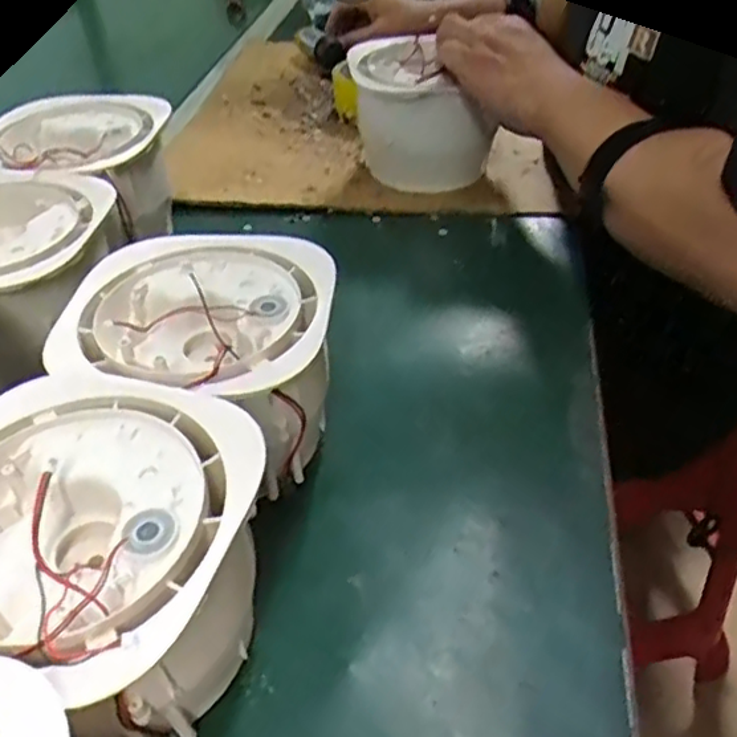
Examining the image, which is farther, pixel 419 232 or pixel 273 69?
pixel 273 69

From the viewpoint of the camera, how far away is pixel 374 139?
698 millimetres

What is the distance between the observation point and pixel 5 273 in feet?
1.433

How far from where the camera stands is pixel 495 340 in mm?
506

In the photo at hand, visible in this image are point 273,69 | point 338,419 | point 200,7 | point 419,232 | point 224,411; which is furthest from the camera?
point 200,7

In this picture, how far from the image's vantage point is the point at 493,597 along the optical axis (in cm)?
36.5

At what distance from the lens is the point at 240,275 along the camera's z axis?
42.2cm

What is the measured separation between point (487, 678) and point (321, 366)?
18.4cm

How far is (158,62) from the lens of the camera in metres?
1.580

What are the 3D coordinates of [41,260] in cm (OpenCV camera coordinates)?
(-19.8, -6.5, 44.9)

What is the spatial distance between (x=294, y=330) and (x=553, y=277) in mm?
266

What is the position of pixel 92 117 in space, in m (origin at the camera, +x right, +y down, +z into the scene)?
(-0.230, -0.209, 0.618)

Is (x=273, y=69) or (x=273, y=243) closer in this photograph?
(x=273, y=243)

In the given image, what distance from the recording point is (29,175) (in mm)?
519

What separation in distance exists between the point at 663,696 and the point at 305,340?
905 millimetres

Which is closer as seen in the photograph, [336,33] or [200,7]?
[336,33]

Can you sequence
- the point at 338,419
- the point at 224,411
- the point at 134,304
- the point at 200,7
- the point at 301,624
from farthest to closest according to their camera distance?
the point at 200,7 > the point at 338,419 > the point at 134,304 > the point at 301,624 > the point at 224,411

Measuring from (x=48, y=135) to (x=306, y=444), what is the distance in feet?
1.195

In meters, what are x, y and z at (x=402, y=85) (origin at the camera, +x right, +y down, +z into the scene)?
(0.030, -0.252, 0.660)

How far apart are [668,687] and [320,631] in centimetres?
84.6

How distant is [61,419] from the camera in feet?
1.078

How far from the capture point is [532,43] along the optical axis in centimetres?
63.6

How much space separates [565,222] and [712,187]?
18.6 cm
